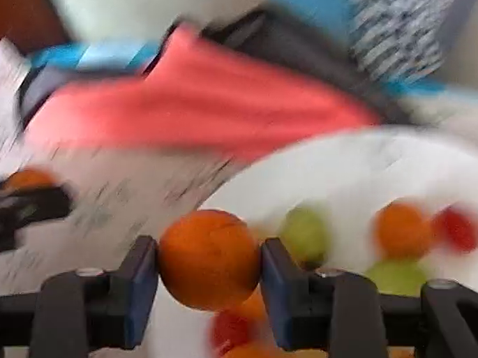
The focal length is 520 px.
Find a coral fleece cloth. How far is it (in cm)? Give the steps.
Location: (211, 97)
Opposite edges: (201, 149), (210, 41)
Apparent span = √((210 - 201)² + (149 - 41)²) = 108 px
True span ≈ 7.4 cm
Distance from the camera = focal length · true span / apparent span = 520 · 7.4 / 108 = 35.6 cm
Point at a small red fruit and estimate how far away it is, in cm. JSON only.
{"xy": [231, 330], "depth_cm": 22.0}
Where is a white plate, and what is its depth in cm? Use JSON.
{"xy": [351, 176], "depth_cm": 28.2}
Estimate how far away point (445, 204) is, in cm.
25.1
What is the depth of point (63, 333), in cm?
7.3
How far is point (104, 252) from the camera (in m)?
0.305
